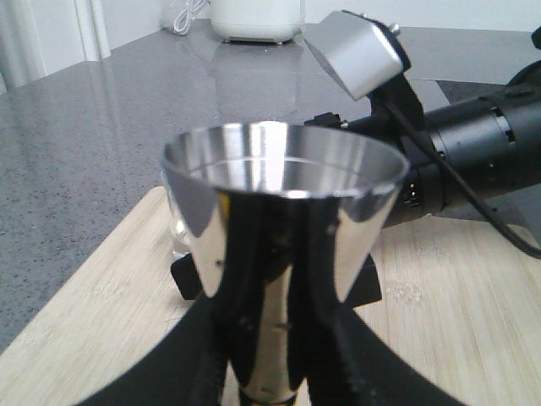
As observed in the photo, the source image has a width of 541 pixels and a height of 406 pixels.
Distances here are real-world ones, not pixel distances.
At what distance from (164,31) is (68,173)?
76.9 cm

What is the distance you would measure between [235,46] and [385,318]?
0.795 metres

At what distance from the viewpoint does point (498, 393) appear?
0.595ft

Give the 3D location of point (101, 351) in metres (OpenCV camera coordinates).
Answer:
(-0.080, 0.078, 0.199)

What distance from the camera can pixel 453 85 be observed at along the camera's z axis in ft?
2.251

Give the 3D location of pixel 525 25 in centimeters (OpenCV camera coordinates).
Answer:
(68.2, -42.9, 112.6)

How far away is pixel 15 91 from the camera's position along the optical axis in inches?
23.91

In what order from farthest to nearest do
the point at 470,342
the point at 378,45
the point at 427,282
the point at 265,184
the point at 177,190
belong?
the point at 427,282
the point at 470,342
the point at 378,45
the point at 265,184
the point at 177,190

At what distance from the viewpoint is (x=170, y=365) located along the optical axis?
0.065 metres

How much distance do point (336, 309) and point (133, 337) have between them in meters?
0.155

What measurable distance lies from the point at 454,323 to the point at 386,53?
0.139 metres

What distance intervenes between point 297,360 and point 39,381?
151 mm

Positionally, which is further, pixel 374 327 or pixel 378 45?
pixel 374 327

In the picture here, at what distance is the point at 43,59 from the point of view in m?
0.677

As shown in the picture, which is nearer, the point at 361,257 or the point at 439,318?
the point at 361,257

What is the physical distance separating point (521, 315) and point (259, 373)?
18.8 cm

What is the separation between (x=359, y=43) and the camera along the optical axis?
17.9cm

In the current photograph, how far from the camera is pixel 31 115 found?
20.77 inches

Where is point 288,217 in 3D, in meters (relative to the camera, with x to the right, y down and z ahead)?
(0.003, 0.005, 0.062)

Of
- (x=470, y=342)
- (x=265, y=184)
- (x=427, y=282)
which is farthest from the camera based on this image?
(x=427, y=282)

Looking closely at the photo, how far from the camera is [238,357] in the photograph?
0.089 m

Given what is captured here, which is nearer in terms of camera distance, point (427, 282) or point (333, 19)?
point (333, 19)

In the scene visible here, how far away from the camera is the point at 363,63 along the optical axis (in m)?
0.182
